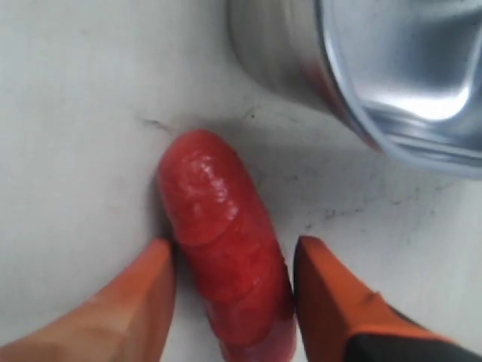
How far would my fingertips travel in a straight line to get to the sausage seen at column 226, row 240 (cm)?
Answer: 2.5 cm.
